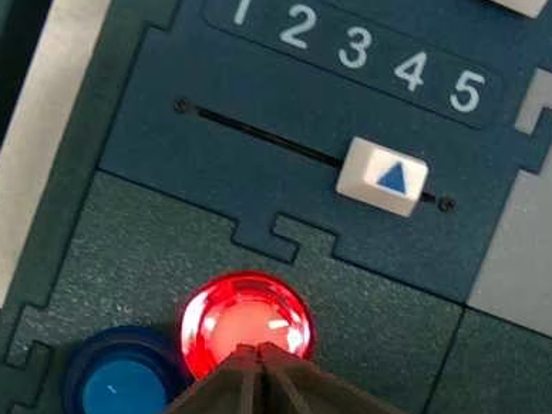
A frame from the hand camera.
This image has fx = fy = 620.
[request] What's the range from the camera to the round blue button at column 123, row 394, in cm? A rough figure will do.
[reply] 14 centimetres
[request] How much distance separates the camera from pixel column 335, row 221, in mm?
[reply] 156 millimetres
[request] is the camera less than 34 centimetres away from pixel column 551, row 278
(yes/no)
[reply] yes
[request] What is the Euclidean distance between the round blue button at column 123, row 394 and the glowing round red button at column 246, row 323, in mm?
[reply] 34 millimetres
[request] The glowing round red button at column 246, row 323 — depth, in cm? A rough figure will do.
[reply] 15 centimetres
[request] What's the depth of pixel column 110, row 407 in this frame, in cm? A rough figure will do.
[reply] 14 centimetres
